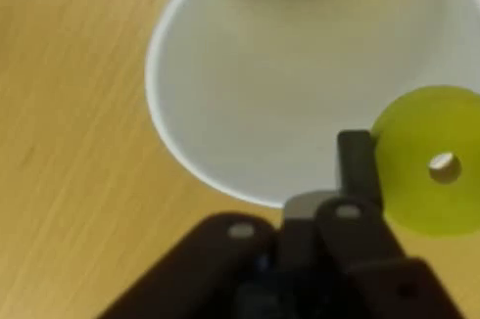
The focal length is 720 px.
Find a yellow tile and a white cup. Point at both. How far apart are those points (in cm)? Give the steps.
Yellow tile: pixel (447, 204), depth ~ 16.6 cm
White cup: pixel (287, 77), depth ~ 23.8 cm
Offset in the image plane ~ 5.0 cm
Depth offset = 23.8 - 16.6 = 7.2 cm
Straight-line distance = sqrt(offset in the image plane**2 + depth offset**2) = sqrt(5.0**2 + 7.2**2) = 8.8 cm
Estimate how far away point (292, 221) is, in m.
0.13
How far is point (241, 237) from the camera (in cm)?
11.6
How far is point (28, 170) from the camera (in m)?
0.34
